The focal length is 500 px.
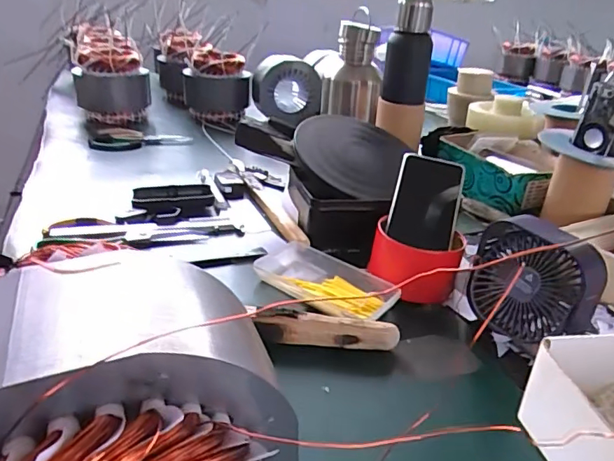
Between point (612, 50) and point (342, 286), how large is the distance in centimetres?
163.4

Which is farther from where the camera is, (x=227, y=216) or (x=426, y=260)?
(x=227, y=216)

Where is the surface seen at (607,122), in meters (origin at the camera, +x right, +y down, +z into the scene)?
(0.418, -0.150, 0.681)

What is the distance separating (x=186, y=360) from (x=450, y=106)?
1.16 m

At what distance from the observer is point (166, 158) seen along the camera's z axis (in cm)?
95.2

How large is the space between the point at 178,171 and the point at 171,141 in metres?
0.17

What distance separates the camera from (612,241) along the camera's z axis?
67.2cm

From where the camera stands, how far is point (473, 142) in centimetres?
88.8

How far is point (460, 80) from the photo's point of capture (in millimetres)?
1201

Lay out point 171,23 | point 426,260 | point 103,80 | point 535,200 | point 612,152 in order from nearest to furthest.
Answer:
point 426,260
point 612,152
point 535,200
point 103,80
point 171,23

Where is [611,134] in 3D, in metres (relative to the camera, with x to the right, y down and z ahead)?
(0.419, -0.132, 0.674)

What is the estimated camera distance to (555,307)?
494 millimetres

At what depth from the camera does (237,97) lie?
1191 millimetres

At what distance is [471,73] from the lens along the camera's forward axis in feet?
3.88

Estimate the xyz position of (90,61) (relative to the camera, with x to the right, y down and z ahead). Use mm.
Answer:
(-442, -346, 1054)

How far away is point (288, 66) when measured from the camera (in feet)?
3.73

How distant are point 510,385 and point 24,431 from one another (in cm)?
40.4

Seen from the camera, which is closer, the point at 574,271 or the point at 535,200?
the point at 574,271

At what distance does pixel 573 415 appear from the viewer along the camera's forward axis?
0.36 metres

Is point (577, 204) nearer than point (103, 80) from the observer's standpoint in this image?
Yes

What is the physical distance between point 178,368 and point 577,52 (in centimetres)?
196.2

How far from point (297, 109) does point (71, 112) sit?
0.51 m

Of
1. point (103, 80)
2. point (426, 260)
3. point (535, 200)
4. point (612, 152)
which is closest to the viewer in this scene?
point (426, 260)
